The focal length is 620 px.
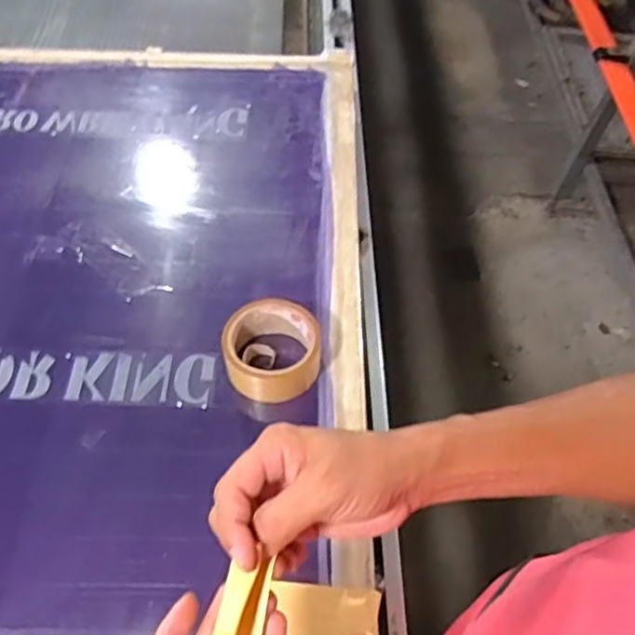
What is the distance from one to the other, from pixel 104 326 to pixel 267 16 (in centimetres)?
70.4

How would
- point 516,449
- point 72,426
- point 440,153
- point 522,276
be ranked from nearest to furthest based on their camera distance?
1. point 516,449
2. point 72,426
3. point 522,276
4. point 440,153

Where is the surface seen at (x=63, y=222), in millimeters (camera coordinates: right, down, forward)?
(-295, -111, 725)

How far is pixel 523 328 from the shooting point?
65.73 inches

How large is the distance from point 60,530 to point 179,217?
1.217 ft

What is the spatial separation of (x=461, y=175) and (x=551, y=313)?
1.747ft

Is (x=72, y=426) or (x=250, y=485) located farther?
(x=72, y=426)

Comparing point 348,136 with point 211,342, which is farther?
point 348,136

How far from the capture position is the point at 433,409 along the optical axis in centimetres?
154.2

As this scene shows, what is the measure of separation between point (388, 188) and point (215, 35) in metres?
0.86

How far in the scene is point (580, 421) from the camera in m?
0.41

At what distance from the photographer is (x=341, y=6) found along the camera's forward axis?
1.06m

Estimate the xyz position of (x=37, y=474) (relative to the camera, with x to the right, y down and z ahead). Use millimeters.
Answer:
(-251, 141, 560)

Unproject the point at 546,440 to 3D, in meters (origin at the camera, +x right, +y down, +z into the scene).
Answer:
(0.148, 0.080, 0.405)

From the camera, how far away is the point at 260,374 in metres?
0.57

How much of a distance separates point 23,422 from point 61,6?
2.472 feet

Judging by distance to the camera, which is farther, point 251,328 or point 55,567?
point 251,328

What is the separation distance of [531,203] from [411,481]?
1720mm

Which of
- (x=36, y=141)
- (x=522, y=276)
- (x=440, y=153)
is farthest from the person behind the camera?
(x=440, y=153)

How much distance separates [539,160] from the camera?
75.50 inches

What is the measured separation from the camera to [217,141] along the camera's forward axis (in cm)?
80.6

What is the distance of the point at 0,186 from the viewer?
749 mm

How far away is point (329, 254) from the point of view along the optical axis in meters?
0.72
